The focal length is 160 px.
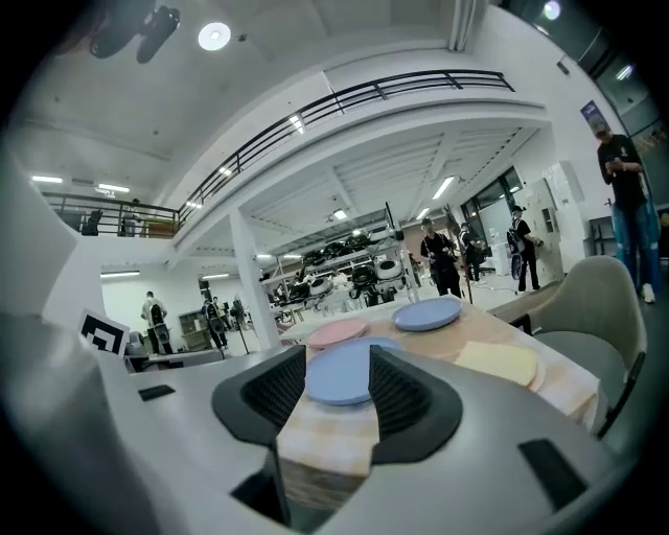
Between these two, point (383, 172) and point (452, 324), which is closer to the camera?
point (452, 324)

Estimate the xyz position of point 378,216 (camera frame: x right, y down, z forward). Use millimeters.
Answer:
(618, -766, 2191)

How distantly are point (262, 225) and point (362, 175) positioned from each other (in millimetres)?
2308

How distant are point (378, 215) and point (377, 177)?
46.10 inches

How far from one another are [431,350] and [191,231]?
393.8cm

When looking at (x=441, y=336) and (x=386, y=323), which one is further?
(x=386, y=323)

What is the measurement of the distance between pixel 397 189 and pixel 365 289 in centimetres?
297.4

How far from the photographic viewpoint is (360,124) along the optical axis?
1480 mm

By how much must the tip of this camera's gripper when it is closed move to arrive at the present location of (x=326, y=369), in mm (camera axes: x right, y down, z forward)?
(-17, 196, 249)

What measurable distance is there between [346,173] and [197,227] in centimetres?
297.5

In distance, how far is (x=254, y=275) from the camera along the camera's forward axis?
2096mm

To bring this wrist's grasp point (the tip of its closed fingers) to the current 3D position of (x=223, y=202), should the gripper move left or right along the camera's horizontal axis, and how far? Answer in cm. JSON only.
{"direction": "left", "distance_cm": 183.0}

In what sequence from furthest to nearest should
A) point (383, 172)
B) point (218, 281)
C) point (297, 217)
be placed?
point (218, 281)
point (297, 217)
point (383, 172)

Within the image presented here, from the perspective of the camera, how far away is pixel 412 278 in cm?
153.9

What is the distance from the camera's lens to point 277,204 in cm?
285.2

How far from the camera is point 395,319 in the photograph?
53.9 centimetres

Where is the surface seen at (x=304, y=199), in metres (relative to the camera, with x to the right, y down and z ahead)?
(-0.625, -1.398, 2.949)

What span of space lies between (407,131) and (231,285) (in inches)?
226.58

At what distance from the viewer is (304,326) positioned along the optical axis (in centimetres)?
233.1

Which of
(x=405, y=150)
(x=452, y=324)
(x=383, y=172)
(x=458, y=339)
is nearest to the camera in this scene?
(x=458, y=339)

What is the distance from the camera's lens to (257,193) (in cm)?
193.2

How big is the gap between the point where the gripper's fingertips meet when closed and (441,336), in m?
0.398

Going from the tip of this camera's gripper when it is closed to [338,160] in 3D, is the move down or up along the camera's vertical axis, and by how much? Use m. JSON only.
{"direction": "up", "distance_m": 1.423}

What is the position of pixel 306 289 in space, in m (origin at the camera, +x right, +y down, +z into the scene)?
(-0.404, 0.280, 2.136)

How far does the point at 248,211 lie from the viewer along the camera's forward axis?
2.261 meters

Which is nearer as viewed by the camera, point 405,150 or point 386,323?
point 386,323

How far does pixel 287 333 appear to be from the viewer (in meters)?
2.169
